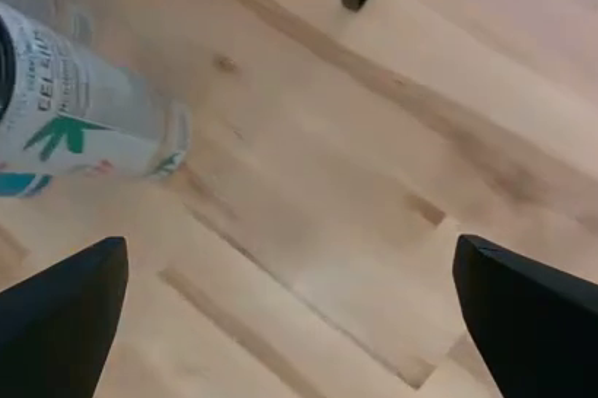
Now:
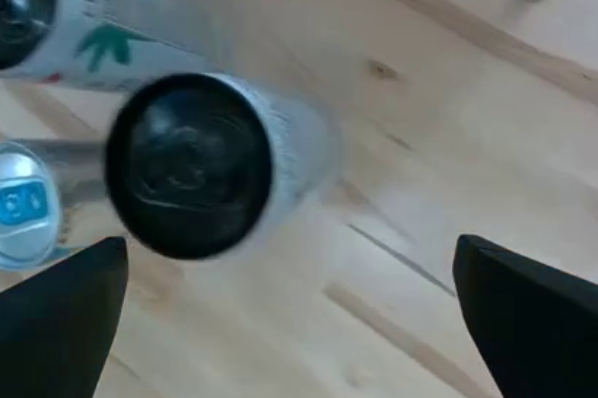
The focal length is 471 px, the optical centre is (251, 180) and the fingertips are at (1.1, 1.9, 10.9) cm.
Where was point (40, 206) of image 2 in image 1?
out of view
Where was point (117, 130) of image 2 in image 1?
out of view
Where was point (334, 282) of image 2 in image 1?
[170, 265]
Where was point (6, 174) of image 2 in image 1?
out of view
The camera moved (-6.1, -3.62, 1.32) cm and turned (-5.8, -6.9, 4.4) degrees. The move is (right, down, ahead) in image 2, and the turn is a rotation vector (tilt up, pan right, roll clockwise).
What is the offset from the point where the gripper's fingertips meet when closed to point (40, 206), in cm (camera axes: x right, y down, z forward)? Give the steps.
Same point in image 1: out of view, so can't triangulate
Estimated depth ≈ 18.2 cm
Right of the camera = (x − centre x) × depth / focal length = (40 − 251) × 18.2 / 471 = -8.2 cm
Down from the camera = (y − centre y) × depth / focal length = (206 − 180) × 18.2 / 471 = 1.0 cm
From the fingertips = (right, down, depth) − fingertips = (-8.2, 1.0, 18.2) − (1.1, 1.9, 10.9) = (-9.3, -0.9, 7.3) cm
Between the fingers? no
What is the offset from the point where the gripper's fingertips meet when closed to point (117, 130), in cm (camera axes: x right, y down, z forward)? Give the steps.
Same point in image 1: out of view, so can't triangulate
Estimated depth ≈ 14.2 cm
Right of the camera = (x − centre x) × depth / focal length = (117 − 251) × 14.2 / 471 = -4.0 cm
Down from the camera = (y − centre y) × depth / focal length = (130 − 180) × 14.2 / 471 = -1.5 cm
From the fingertips = (right, down, depth) − fingertips = (-4.0, -1.5, 14.2) − (1.1, 1.9, 10.9) = (-5.1, -3.4, 3.3) cm
Between the fingers? no
